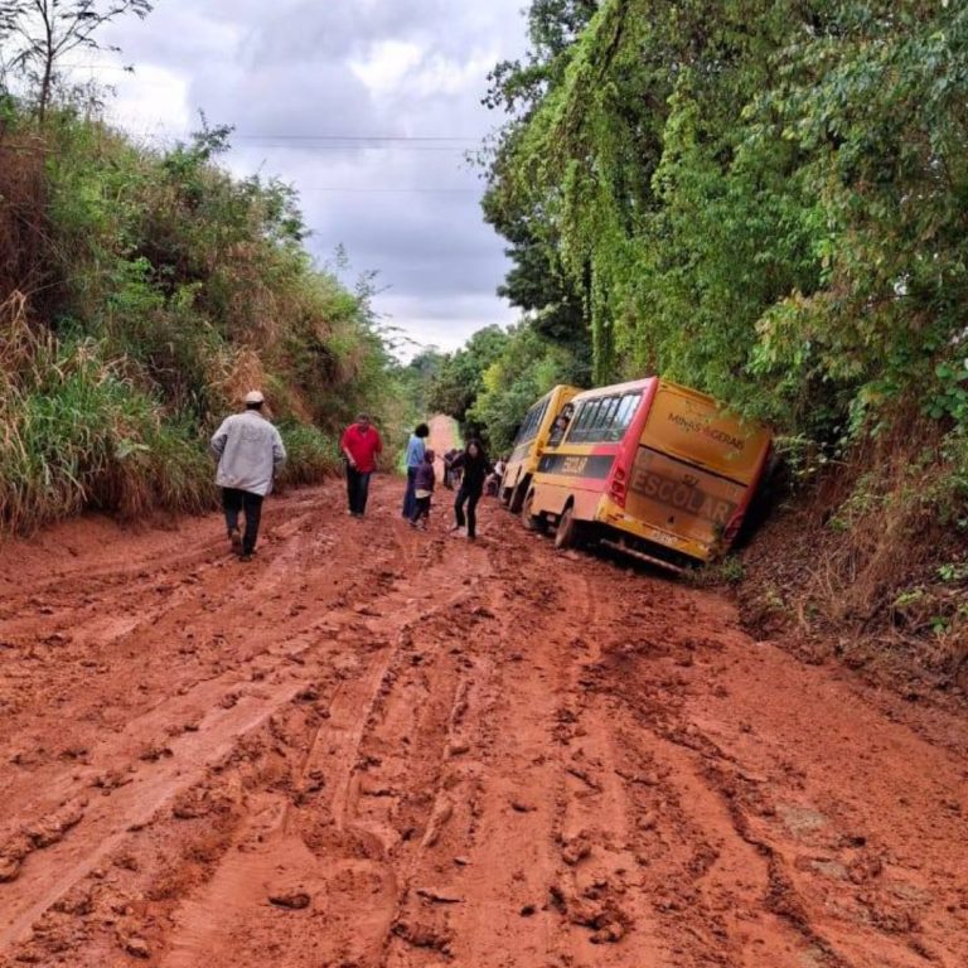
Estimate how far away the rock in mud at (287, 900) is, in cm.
310.9
